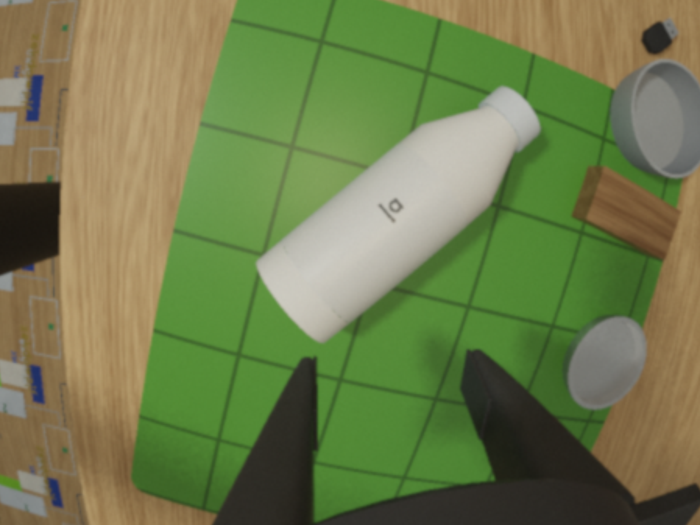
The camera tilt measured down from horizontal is 78°.
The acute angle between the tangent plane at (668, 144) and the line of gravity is 90°.
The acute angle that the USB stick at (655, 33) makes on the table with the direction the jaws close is 33°.
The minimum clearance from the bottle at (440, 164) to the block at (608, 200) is 51 mm.
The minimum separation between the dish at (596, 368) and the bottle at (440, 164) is 108 mm.
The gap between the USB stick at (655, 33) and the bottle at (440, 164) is 118 mm.
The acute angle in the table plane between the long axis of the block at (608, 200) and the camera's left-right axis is 22°.
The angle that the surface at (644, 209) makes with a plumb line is 90°.
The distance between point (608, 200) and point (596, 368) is 107 mm.
